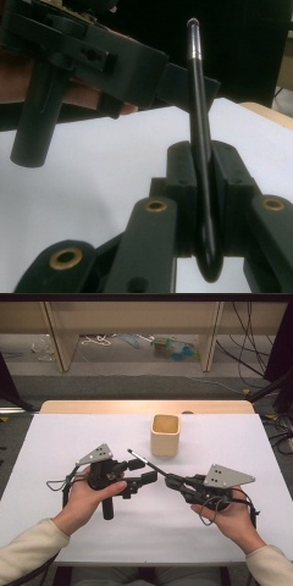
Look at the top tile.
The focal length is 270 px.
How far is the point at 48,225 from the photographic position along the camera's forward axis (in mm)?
294

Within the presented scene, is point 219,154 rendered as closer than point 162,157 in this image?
Yes

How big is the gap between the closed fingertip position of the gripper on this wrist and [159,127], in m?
0.396

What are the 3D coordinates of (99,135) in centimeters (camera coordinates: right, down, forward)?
(-8.1, -1.8, 47.8)

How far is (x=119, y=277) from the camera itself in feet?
0.155

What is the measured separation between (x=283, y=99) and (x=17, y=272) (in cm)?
267.5

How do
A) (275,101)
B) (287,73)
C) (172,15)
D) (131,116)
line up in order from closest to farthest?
(131,116)
(172,15)
(287,73)
(275,101)

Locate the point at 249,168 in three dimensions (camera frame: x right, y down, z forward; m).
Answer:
(0.150, 0.031, 0.371)

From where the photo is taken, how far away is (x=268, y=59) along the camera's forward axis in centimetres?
122.6

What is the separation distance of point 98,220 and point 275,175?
241 mm

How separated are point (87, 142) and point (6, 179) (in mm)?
132

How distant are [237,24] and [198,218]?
1361 mm

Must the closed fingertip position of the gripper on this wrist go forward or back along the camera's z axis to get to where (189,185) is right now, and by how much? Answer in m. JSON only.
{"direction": "back", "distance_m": 0.036}

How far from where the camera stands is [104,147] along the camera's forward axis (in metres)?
0.444

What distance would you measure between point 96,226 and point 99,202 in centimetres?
3.9

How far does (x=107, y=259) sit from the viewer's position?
0.064m

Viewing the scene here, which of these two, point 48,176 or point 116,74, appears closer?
point 116,74

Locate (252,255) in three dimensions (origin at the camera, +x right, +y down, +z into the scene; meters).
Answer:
(0.029, 0.030, 0.069)

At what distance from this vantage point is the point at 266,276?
0.060m

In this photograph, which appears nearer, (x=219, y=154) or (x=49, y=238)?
(x=219, y=154)

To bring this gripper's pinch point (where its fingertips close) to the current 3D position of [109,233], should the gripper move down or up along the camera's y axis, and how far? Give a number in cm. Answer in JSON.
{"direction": "down", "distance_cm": 8.3}

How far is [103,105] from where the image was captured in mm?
220

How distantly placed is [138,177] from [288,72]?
1690 mm

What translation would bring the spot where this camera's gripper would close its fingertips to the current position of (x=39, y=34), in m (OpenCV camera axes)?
(-0.064, -0.052, 0.002)

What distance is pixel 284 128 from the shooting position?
1.575 ft

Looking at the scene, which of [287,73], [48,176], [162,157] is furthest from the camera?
[287,73]

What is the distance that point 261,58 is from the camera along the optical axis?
123.8cm
